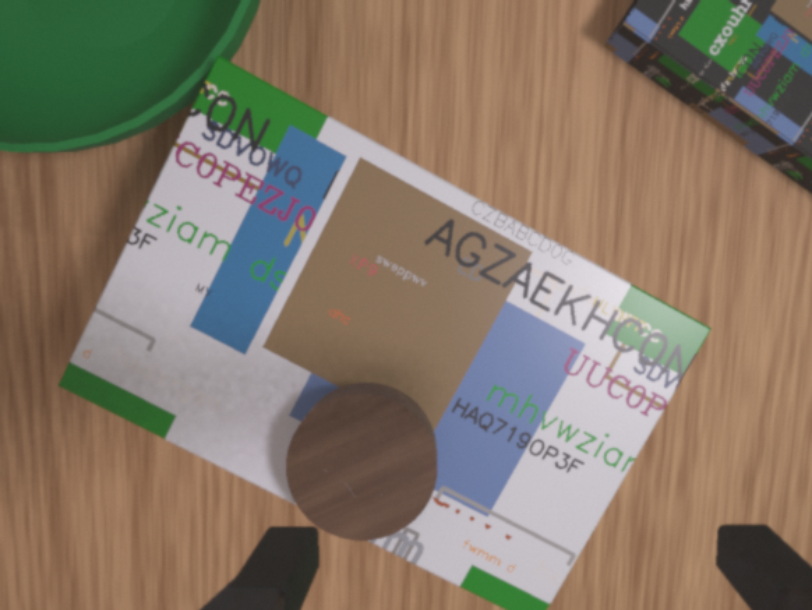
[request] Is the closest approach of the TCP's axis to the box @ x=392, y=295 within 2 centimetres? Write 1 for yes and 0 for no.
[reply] 0
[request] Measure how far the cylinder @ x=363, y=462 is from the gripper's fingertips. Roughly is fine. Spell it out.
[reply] Twelve centimetres
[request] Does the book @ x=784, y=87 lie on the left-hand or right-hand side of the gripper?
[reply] Right
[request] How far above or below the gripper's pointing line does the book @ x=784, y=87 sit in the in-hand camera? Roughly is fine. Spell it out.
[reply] Up twelve centimetres
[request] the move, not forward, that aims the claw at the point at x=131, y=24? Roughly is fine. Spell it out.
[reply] Left sixteen centimetres and up fifteen centimetres
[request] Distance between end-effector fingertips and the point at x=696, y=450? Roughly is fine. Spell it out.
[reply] Twenty-five centimetres
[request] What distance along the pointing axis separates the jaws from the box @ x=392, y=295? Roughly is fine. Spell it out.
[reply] Thirteen centimetres
